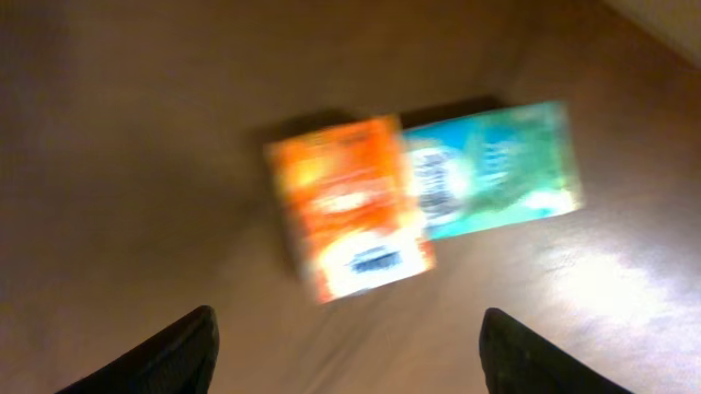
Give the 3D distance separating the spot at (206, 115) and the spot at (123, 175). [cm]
5.3

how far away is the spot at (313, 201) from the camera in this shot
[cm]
15.4

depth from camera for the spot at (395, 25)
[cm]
18.1

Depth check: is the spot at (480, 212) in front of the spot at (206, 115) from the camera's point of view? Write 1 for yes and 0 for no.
1

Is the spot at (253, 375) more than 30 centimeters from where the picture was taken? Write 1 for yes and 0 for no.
0

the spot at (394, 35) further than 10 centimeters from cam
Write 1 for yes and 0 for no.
1

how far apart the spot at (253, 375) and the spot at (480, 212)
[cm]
14.4

